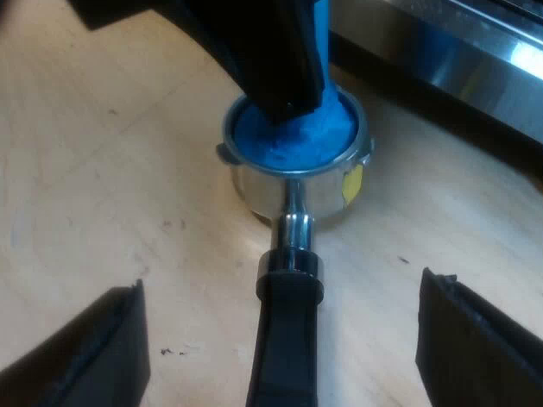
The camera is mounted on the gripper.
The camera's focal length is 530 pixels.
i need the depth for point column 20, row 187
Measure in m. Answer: 0.247 metres
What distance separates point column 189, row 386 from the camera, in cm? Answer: 19.7 centimetres
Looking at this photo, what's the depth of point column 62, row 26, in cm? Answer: 31.3 centimetres
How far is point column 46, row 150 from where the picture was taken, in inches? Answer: 10.2 inches
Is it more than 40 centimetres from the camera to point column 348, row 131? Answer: No
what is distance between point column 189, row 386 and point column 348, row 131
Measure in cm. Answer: 11.6 centimetres
